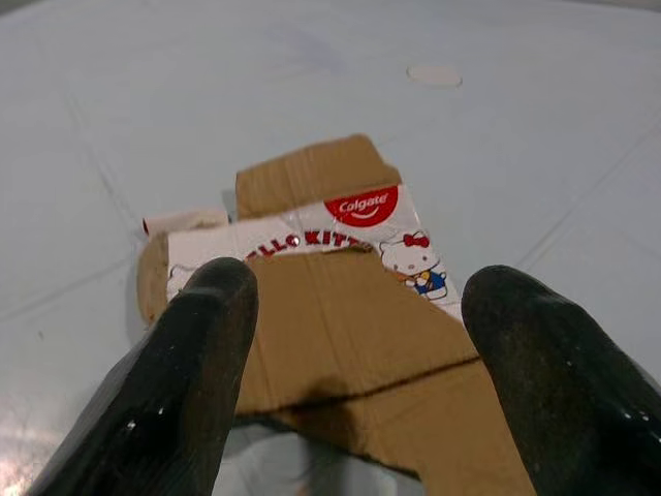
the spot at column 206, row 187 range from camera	22.0 cm.
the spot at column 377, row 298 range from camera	17.1 cm.
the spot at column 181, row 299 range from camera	7.8 cm.
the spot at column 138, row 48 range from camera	34.3 cm.
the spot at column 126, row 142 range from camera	24.3 cm.
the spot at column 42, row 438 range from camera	12.5 cm.
